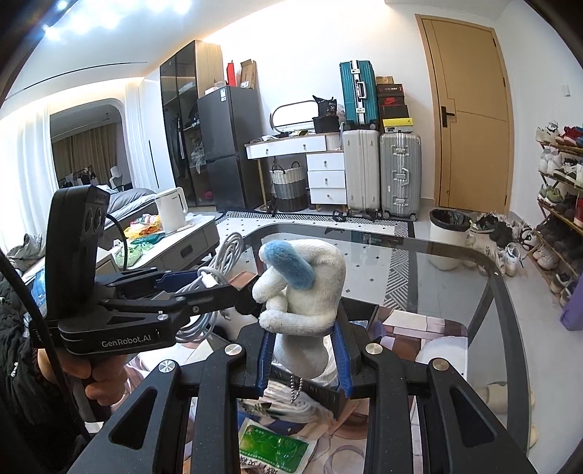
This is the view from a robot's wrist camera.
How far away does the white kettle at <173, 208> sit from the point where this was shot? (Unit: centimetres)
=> Looks like 104.9 centimetres.
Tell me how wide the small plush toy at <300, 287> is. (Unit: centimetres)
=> The small plush toy at <300, 287>: about 3.9 centimetres.
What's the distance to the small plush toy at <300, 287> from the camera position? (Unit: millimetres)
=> Close to 97 millimetres.
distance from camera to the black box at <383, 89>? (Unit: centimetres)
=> The camera is 146.1 centimetres from the black box at <383, 89>.
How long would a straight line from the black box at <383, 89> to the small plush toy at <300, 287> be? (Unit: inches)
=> Straight line: 82.3 inches.
